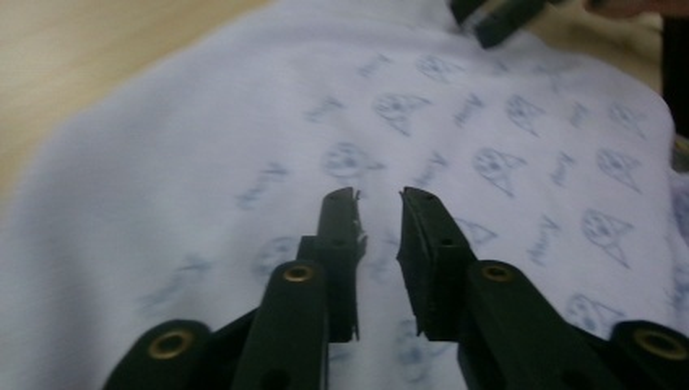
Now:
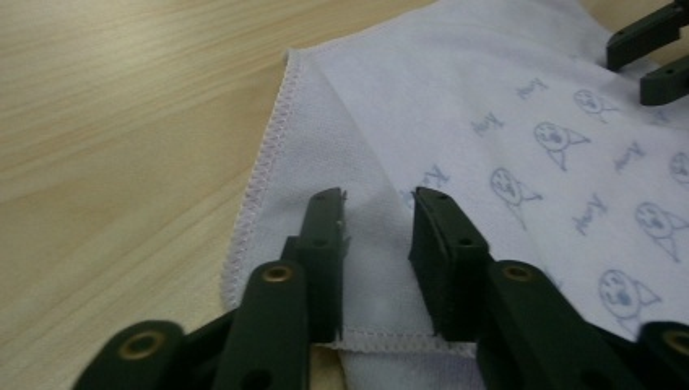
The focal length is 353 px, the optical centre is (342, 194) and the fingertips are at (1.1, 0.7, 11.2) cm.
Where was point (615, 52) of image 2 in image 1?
[457, 10]
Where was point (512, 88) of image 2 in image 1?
[354, 69]
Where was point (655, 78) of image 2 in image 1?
[487, 25]
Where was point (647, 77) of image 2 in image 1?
[480, 25]
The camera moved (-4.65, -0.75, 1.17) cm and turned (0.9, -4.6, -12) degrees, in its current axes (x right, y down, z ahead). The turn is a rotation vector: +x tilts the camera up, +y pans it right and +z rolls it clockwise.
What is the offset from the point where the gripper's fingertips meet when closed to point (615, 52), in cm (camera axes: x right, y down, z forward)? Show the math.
Same point in image 1: (457, 10)
Lens distortion: small
Corrected for the turn = (457, 10) rotated by (-0.9, 4.6, 12) degrees = (525, 42)
Shift in x = 525 - 615 = -90 px
Pixels from centre = 525 - 342 = 183 px
Depth = (focal length · move right - pixels from centre · move ahead) / shift = (353 · (-4.65) - 183 · 1.17) / (-90) = (-1641.45 - 214.11) / (-90) = -1855.56 / (-90) = 20.6 cm
Right of the camera ≈ 16.1 cm
Down from the camera ≈ -8.4 cm
Offset = (right, down, depth) - fingertips = (16.1, -8.4, 20.6) - (1.1, 0.7, 11.2) = (15.0, -9.1, 9.4) cm
Between the fingers? no
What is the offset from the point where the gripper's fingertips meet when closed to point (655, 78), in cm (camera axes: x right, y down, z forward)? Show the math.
Same point in image 1: (487, 25)
Lens distortion: small
Corrected for the turn = (487, 25) rotated by (-0.9, 4.6, 12) degrees = (553, 63)
Shift in x = 553 - 655 = -102 px
Pixels from centre = 553 - 342 = 211 px
Depth = (focal length · move right - pixels from centre · move ahead) / shift = (353 · (-4.65) - 211 · 1.17) / (-102) = (-1641.45 - 246.87) / (-102) = -1888.32 / (-102) = 18.5 cm
Right of the camera ≈ 16.6 cm
Down from the camera ≈ -6.1 cm
Offset = (right, down, depth) - fingertips = (16.6, -6.1, 18.5) - (1.1, 0.7, 11.2) = (15.5, -6.8, 7.3) cm
Between the fingers? no
